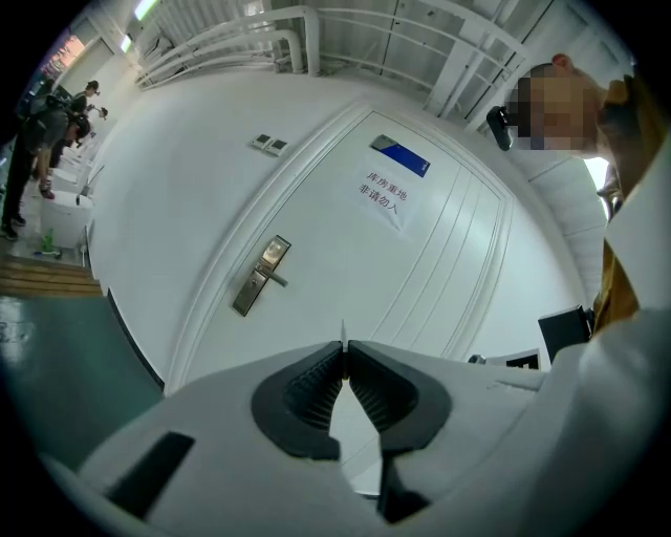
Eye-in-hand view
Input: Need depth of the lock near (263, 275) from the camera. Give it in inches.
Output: 21.9in, roughly.
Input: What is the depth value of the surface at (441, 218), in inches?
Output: It's 23.4in away.
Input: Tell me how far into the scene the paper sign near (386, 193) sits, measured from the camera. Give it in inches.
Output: Its depth is about 23.5in.
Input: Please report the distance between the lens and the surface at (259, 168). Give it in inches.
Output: Estimated at 23.4in.
